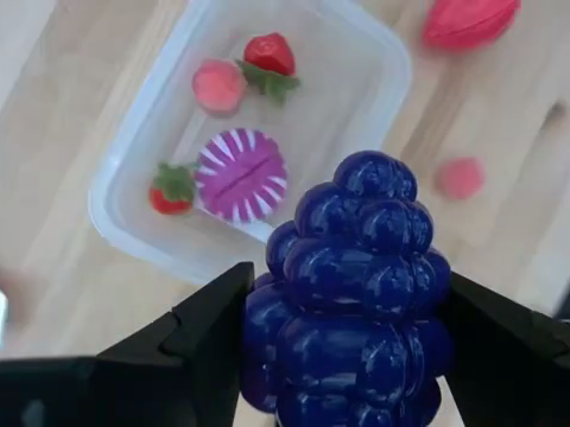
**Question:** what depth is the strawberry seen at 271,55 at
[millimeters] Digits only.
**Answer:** 228

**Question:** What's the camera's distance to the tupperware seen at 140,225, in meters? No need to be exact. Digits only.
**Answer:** 0.25

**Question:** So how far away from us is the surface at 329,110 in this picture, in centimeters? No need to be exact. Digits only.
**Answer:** 26

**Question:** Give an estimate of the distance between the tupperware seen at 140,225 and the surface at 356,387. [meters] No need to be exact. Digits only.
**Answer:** 0.21

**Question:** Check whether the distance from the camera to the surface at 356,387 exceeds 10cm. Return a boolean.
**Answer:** False

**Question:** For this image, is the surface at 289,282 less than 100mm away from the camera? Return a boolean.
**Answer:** True

